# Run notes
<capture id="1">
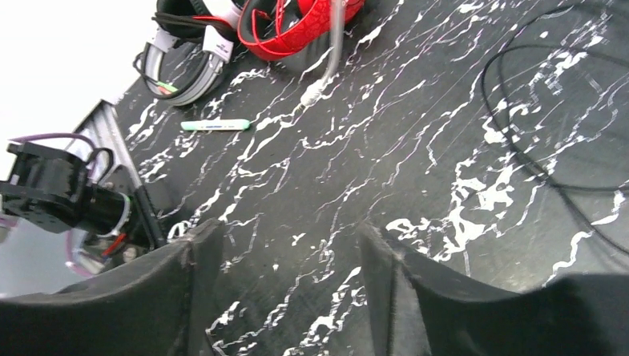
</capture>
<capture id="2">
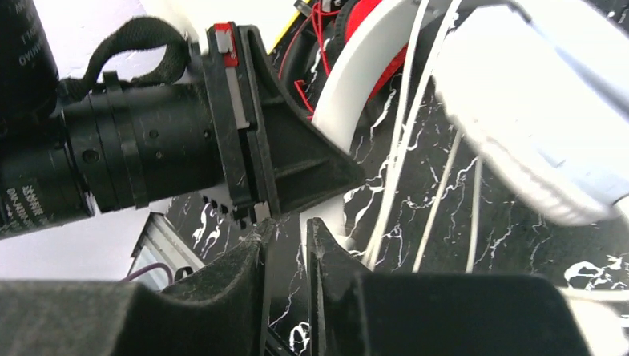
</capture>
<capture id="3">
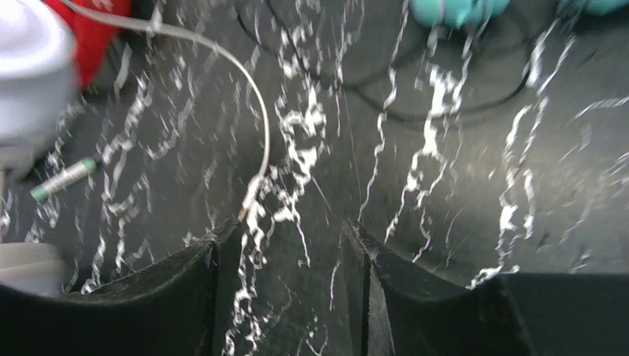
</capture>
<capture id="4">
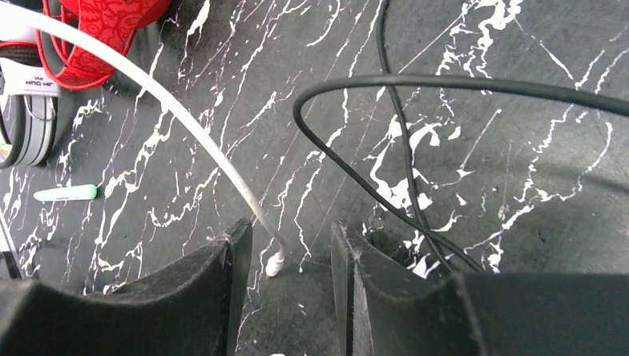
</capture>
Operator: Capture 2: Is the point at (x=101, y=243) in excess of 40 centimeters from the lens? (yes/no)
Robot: Yes
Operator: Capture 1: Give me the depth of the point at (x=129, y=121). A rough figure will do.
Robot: The point at (x=129, y=121) sits about 60 centimeters away.
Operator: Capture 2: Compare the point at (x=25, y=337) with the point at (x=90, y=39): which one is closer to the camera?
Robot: The point at (x=25, y=337) is the nearer one.
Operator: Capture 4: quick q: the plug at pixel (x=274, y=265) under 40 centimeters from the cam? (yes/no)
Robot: Yes
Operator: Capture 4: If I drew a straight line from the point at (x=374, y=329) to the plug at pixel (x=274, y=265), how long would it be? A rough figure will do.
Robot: I get 13 centimeters.
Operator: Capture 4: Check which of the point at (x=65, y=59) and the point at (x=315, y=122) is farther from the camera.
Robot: Probably the point at (x=65, y=59).
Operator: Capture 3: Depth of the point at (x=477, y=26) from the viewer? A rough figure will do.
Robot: It's roughly 23 centimeters from the lens.
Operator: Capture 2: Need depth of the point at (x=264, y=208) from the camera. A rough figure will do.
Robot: The camera is 17 centimeters from the point at (x=264, y=208).
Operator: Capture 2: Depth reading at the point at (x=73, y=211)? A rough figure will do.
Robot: 14 centimeters or so.
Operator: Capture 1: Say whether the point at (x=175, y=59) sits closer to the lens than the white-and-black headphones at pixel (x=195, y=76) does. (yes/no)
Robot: No
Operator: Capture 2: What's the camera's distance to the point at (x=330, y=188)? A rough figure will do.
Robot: 21 centimeters, roughly.
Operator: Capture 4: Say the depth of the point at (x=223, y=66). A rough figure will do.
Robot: Depth: 23 centimeters.
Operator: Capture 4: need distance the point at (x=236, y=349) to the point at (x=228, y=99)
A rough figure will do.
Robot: Roughly 15 centimeters.
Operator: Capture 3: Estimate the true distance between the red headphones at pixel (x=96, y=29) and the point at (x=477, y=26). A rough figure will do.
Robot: Around 36 centimeters.
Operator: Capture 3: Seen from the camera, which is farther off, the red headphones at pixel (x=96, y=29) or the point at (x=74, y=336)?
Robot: Farther: the red headphones at pixel (x=96, y=29)
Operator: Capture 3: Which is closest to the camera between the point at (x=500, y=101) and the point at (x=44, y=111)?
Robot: The nearer one is the point at (x=44, y=111).
